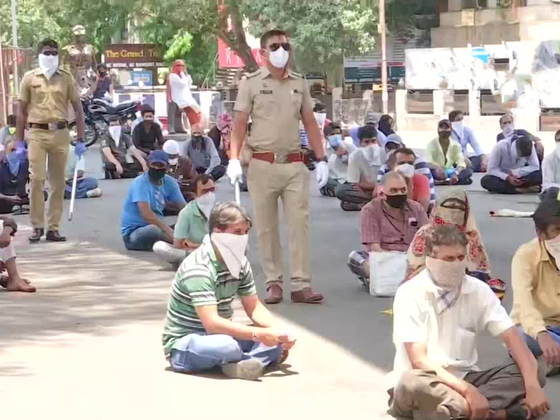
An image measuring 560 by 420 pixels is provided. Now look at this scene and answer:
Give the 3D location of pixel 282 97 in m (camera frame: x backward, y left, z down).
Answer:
(-8.80, -0.02, -0.77)

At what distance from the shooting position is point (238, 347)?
6836 millimetres

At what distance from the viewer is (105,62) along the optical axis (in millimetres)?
39865

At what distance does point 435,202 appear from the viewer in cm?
954

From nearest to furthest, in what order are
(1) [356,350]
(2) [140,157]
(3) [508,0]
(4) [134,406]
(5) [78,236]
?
(4) [134,406], (1) [356,350], (5) [78,236], (3) [508,0], (2) [140,157]

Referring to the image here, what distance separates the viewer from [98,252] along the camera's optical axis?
1233cm

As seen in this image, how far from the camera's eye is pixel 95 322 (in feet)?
28.3

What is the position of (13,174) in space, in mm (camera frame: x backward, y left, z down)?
(-16025, 3329, -445)

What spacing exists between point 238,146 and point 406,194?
142cm

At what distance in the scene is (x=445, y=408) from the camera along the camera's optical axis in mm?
5642

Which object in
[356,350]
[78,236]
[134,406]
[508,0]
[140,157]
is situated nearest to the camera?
[134,406]

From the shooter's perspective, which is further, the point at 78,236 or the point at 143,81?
the point at 143,81

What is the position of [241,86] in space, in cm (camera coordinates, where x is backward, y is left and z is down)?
(-878, 27, -84)

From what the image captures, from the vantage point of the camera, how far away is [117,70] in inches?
1621

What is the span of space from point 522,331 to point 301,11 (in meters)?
31.5

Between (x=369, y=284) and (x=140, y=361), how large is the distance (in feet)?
9.16

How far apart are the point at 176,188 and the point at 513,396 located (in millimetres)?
6968

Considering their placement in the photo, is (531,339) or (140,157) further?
(140,157)

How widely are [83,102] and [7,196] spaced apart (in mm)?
8670

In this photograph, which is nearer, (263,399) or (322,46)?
(263,399)

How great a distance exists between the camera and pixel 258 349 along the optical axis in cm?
692

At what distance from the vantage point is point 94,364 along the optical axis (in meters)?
7.22

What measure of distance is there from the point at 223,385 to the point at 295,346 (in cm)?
111
